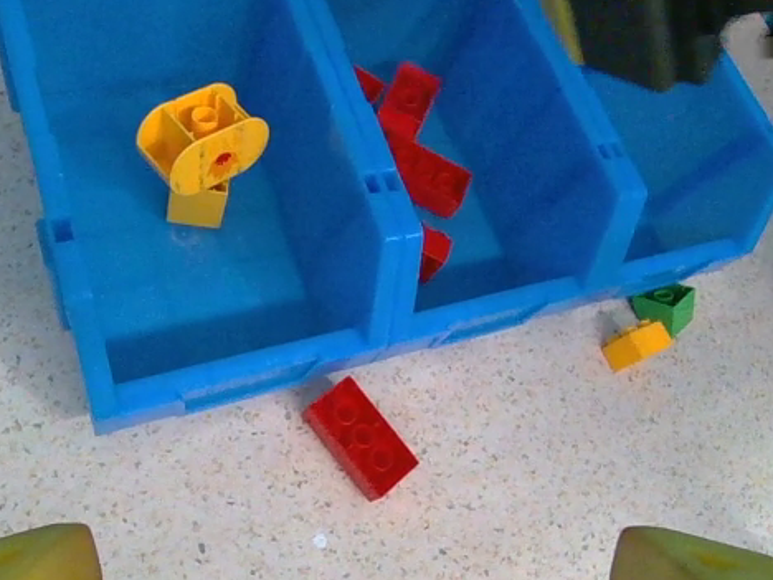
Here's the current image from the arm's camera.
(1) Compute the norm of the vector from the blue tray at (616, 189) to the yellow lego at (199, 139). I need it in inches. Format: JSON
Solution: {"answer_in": 9.2}
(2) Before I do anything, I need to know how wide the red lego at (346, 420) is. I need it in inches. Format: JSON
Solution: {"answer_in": 1.4}
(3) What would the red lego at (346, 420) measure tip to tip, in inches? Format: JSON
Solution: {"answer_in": 2.4}
